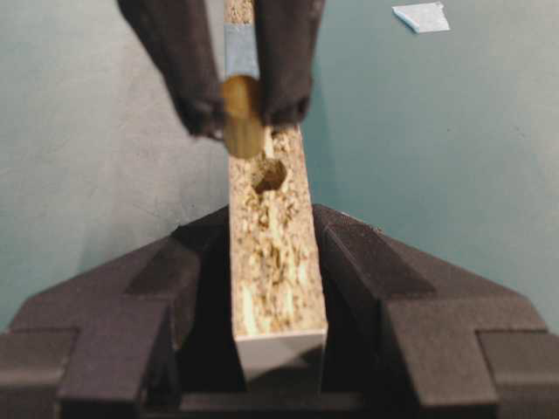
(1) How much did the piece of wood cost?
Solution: Can't tell from the photo
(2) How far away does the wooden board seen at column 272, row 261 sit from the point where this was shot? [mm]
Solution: 120mm
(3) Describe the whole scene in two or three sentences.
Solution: A narrow, light-coloured wooden piece with a round hole stretches away from the camera over a teal-grey surface. Two dark, blurry fingertips hold a small yellowish peg just above it, while dark, blocky parts flank the near end of the wood. A small pale scrap lies on the surface near the top right.
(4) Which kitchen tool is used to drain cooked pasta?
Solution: A colander
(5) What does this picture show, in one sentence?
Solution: Dark fingertips hold a small yellowish peg over a narrow wooden piece with a hole in it, above a teal-grey surface.
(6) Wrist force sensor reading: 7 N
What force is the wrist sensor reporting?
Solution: The wrist sensor is reporting a force of 7 N.
